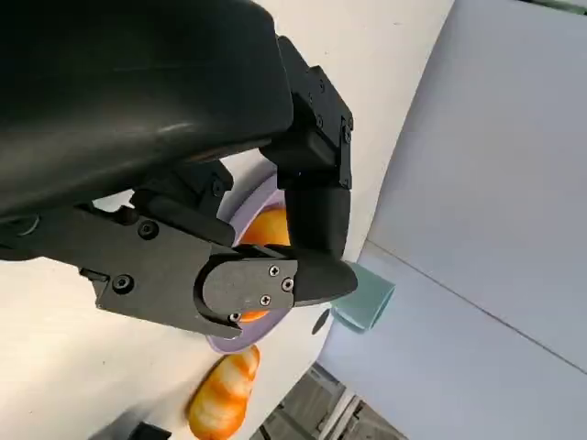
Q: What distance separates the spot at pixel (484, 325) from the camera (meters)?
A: 0.538 m from the camera.
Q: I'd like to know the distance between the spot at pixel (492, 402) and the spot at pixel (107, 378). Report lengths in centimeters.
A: Roughly 57.3 cm.
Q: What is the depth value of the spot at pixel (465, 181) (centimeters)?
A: That's 50.2 cm.
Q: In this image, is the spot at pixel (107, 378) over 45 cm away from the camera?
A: no
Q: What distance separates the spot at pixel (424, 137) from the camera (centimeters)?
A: Depth: 52.4 cm.
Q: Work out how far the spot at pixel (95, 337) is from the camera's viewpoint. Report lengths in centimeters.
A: Approximately 20.2 cm.
